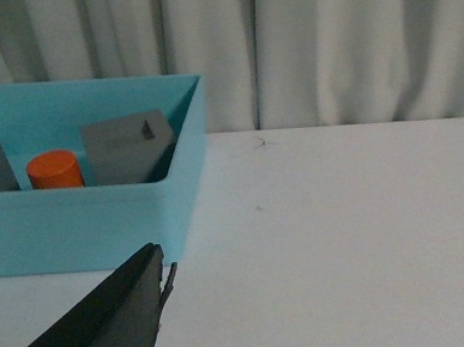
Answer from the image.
Question: Does the orange cylinder appear on the left or right relative to the tool tip?
Answer: left

Question: How much approach distance remains between the fingertips and the orange cylinder (centimetres)?
Answer: 30.6

